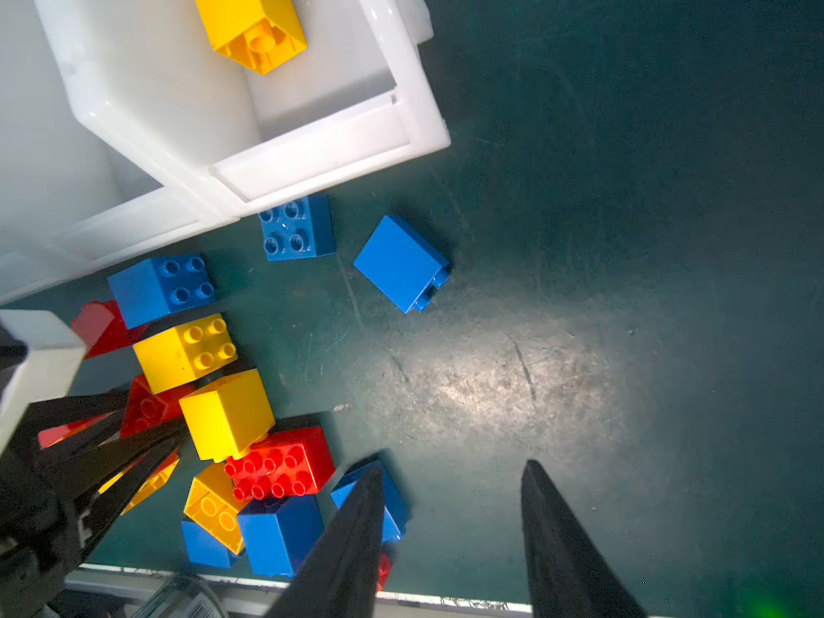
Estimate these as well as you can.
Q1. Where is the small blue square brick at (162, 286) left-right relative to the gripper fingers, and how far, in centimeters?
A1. left 16.2

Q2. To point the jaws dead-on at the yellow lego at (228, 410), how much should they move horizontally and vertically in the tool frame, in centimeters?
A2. left 12.7; down 6.8

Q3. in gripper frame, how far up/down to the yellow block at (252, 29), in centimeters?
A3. up 11.6

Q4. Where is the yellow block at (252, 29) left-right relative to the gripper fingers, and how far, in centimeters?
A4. left 8.9

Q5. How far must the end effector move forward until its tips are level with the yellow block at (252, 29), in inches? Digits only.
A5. 5.4

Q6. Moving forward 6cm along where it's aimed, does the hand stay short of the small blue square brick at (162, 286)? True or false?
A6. True

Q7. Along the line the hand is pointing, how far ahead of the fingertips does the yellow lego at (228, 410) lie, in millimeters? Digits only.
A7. 93

